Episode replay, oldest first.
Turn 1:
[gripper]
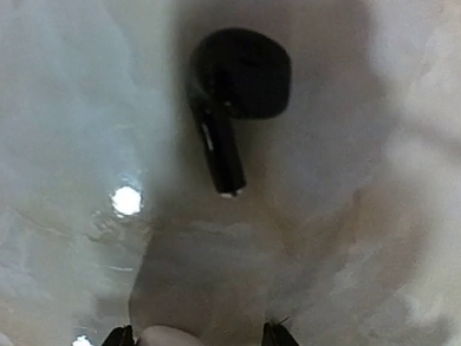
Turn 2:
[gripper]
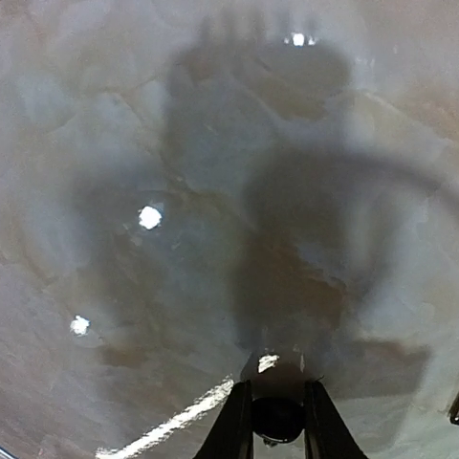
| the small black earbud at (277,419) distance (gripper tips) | 0.9 centimeters |
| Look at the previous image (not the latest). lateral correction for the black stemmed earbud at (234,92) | 0.5 centimeters to the right |
